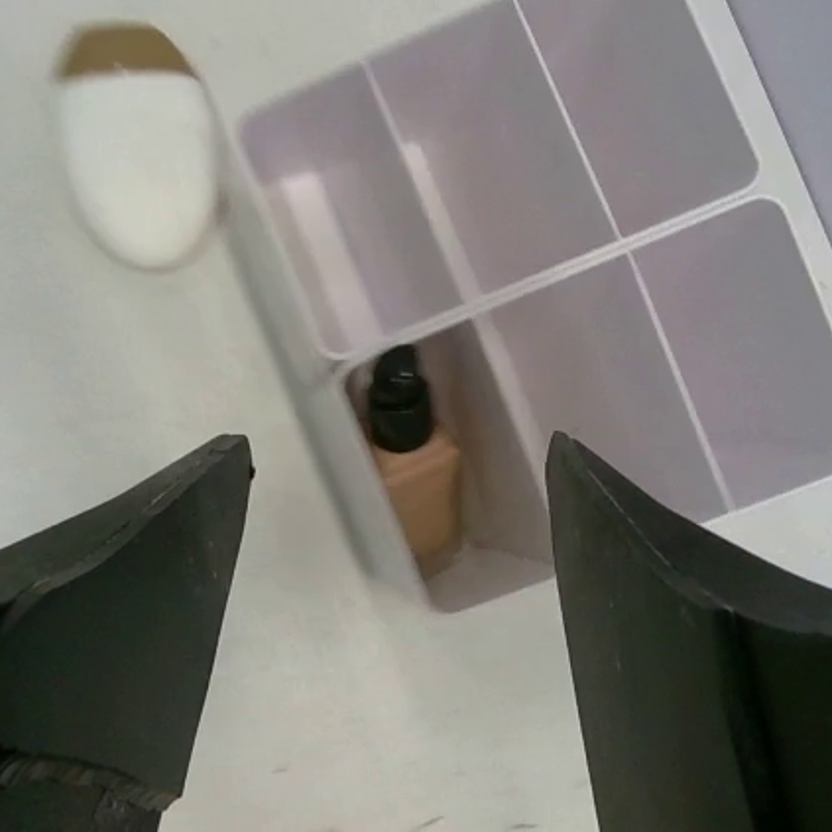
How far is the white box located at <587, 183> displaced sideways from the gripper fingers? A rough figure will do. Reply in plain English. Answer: 6 centimeters right, roughly.
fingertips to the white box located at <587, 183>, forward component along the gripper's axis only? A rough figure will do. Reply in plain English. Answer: 14 centimeters or so.
